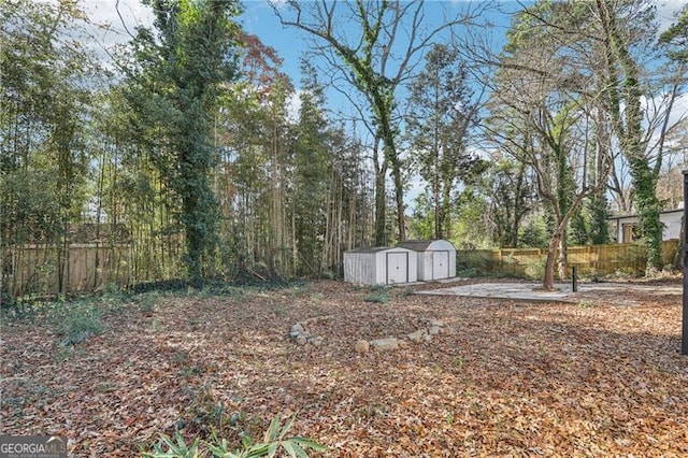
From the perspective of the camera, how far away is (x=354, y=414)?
2139mm

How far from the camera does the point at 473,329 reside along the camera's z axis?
404 cm

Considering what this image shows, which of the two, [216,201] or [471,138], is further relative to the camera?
[471,138]

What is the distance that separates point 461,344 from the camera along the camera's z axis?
3.45 meters

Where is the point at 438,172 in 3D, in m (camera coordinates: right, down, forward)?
(3.34, -2.01, 12.86)

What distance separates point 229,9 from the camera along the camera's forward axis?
750cm

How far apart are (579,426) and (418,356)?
1279mm

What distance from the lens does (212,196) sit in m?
7.26

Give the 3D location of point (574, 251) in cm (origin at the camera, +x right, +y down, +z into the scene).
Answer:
(711, 68, 1115)

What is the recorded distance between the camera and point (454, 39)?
712 cm

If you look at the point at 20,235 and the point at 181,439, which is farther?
the point at 20,235

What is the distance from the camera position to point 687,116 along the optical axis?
8875mm

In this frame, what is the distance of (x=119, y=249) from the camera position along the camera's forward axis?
6137mm

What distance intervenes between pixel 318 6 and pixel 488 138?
20.7 feet

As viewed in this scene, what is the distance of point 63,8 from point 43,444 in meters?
5.52

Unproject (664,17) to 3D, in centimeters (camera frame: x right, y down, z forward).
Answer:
(769, -507, 867)

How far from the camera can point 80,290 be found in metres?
5.72

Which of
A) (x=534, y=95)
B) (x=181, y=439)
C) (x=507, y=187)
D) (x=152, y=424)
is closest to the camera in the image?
(x=181, y=439)

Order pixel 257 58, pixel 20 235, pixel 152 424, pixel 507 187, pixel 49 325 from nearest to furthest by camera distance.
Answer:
pixel 152 424 → pixel 49 325 → pixel 20 235 → pixel 257 58 → pixel 507 187

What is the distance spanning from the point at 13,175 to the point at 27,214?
60 cm

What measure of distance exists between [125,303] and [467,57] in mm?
7222

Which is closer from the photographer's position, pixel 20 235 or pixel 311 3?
pixel 20 235

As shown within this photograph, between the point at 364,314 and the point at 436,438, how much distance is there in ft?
9.42
